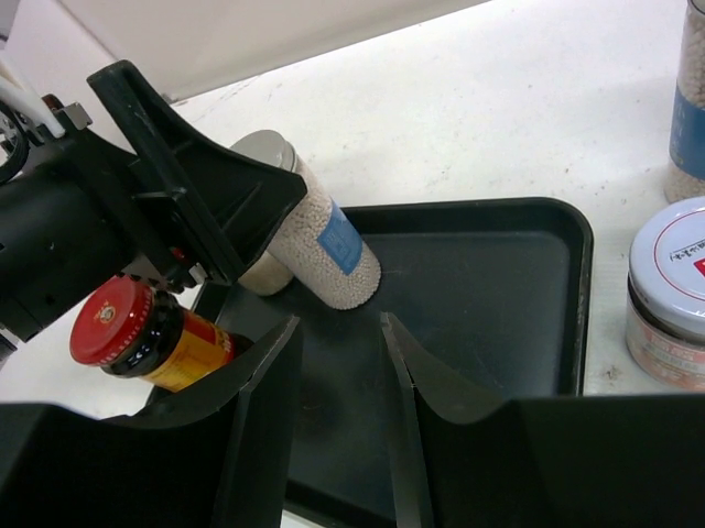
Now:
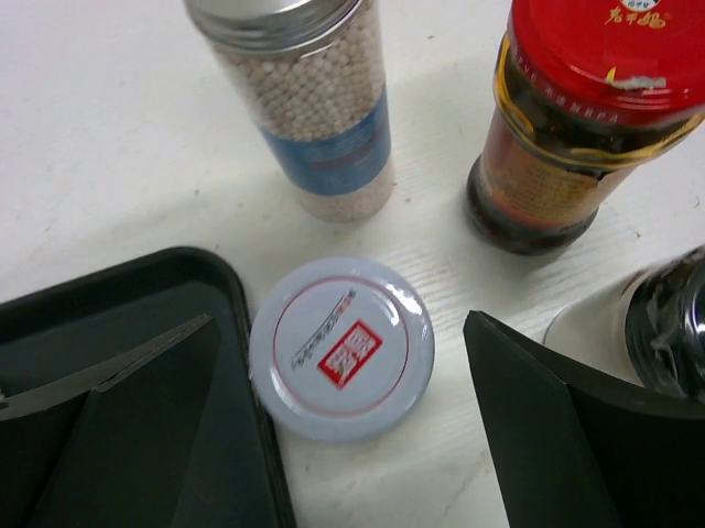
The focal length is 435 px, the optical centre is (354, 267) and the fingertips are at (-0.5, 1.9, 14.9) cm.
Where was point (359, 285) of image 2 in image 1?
out of view
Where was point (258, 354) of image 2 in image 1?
[640, 246]
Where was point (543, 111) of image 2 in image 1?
out of view
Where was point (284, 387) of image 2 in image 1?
[658, 270]
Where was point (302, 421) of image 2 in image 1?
[669, 294]
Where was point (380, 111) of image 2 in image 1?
out of view
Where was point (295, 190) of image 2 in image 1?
[665, 179]
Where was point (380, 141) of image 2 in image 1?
out of view
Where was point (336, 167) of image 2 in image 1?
out of view
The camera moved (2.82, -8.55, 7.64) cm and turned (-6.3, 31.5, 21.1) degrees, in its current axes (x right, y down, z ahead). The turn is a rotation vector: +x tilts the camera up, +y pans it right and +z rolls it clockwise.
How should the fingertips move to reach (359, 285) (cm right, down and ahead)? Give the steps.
In image 1: out of view, so can't triangulate
Estimated depth ~ 14.4 cm
Right of the camera = (x - centre x) * depth / focal length = (359 - 354) * 14.4 / 435 = 0.2 cm
Down from the camera = (y - centre y) * depth / focal length = (285 - 267) * 14.4 / 435 = 0.6 cm
From the fingertips = (right, down, depth) - fingertips = (0.2, 0.6, 14.4) - (-0.5, 1.9, 14.9) = (0.7, -1.3, -0.5) cm
Is that point where the fingertips would close? maybe
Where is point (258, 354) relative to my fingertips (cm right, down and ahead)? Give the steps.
In image 1: (640, 246)
Lens distortion: small
Corrected for the turn = (640, 246) rotated by (6.3, -31.5, -21.1) degrees = (345, 157)
Disparity in y = 157 - 354 = -197 px
Pixels from centre = 157 - 267 = -110 px
Depth = (focal length * move down - pixels from centre * move ahead) / disparity = (435 * (-8.55) - (-110) * 7.64) / (-197) = (-3719.25 - (-840.4)) / (-197) = -2878.85 / (-197) = 14.6 cm
Right of the camera = (x - centre x) * depth / focal length = (258 - 354) * 14.6 / 435 = -3.2 cm
Down from the camera = (y - centre y) * depth / focal length = (354 - 267) * 14.6 / 435 = 2.9 cm
From the fingertips = (right, down, depth) - fingertips = (-3.2, 2.9, 14.6) - (-0.5, 1.9, 14.9) = (-2.7, 1.0, -0.3) cm
Is that point where the fingertips would close? maybe
